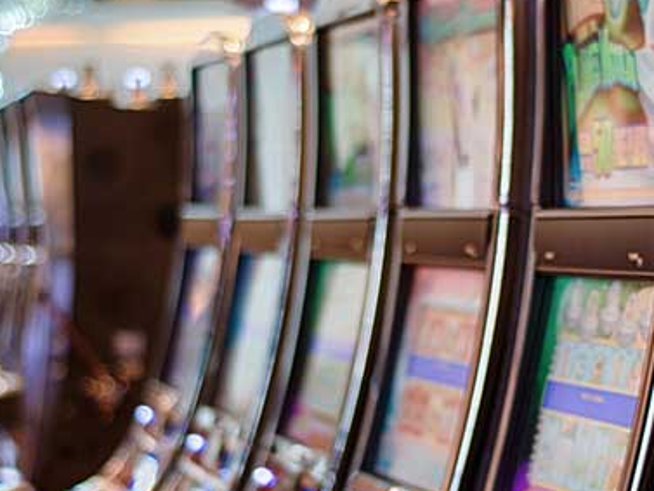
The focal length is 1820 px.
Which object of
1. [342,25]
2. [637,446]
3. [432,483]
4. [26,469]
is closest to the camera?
[637,446]

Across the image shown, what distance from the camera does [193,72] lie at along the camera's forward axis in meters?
4.84

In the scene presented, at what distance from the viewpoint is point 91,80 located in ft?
20.7

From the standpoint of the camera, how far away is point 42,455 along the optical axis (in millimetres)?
5758

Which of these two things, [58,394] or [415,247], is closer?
[415,247]

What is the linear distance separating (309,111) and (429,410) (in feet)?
2.80

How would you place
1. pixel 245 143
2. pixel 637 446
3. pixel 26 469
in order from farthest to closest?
pixel 26 469 > pixel 245 143 > pixel 637 446

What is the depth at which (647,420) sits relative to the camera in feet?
7.17

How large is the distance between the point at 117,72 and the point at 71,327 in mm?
10169

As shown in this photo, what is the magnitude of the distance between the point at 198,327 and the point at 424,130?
1.75 metres

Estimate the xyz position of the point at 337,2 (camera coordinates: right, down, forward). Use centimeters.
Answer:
(2, -46, 349)

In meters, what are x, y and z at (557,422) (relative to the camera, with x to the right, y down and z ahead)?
(0.32, 0.25, 2.56)

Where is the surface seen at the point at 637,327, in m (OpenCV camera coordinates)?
(0.41, 0.11, 2.40)

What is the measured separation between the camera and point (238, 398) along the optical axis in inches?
166

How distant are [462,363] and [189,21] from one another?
42.2 feet

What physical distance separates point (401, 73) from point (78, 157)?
9.19 feet

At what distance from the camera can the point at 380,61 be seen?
3.24 metres

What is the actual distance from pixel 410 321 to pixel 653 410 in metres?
1.03

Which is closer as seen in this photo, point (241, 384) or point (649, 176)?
point (649, 176)

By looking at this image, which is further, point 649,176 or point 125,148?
point 125,148

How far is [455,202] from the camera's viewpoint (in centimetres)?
305

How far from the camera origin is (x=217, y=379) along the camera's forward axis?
14.2 feet

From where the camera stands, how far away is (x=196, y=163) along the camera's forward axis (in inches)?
193
